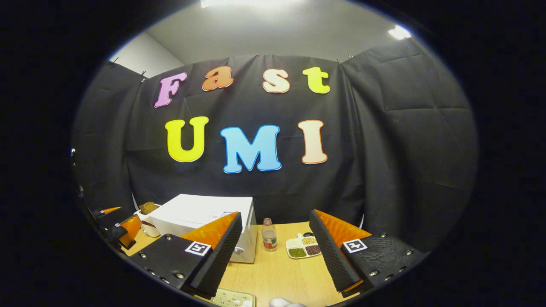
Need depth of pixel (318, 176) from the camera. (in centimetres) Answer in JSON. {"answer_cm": 75.6}
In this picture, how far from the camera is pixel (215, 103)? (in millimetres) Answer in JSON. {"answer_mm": 746}
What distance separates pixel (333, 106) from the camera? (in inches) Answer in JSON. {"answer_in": 31.6}
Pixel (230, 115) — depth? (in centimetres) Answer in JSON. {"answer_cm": 75.4}
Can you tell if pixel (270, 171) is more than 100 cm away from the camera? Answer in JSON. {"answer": false}
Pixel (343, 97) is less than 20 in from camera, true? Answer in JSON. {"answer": false}
